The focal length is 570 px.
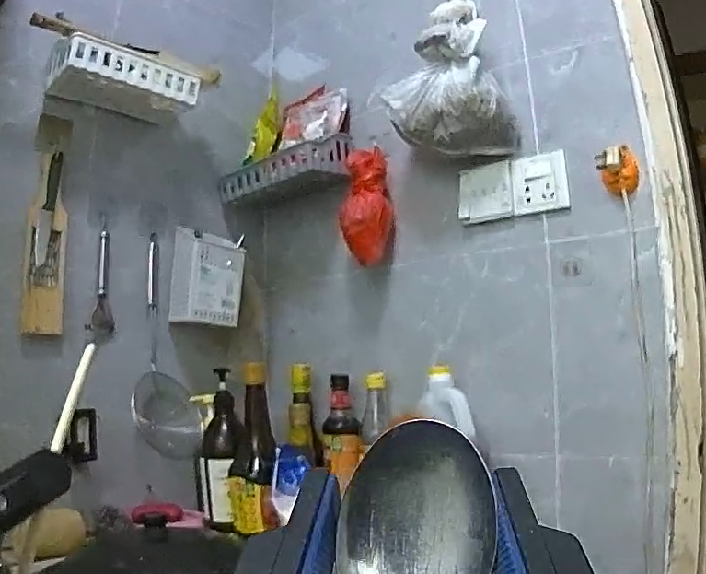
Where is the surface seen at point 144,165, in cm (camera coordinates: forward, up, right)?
(93.9, 21.8, -36.9)

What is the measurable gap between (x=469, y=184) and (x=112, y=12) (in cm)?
72.8

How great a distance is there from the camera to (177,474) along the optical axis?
2.945 ft

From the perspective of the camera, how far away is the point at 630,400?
655 millimetres

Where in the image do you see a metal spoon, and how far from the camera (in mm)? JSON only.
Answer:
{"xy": [415, 515], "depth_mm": 113}

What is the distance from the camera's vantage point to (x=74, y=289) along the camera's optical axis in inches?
32.10

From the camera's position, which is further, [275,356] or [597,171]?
[275,356]

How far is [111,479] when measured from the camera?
2.650 feet

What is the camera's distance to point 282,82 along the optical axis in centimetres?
116.3

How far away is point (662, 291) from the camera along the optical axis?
0.648 m

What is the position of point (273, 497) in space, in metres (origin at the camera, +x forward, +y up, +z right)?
(0.749, -0.290, -0.114)

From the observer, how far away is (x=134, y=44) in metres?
0.939

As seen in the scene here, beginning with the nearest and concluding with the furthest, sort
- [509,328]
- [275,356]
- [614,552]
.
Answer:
1. [614,552]
2. [509,328]
3. [275,356]

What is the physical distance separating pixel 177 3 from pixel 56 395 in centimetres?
78.4

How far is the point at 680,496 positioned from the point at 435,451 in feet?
2.165

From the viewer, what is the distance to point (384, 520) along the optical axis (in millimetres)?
114

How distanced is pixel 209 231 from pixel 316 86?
0.358m

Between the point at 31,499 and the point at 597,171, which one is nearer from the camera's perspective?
the point at 31,499
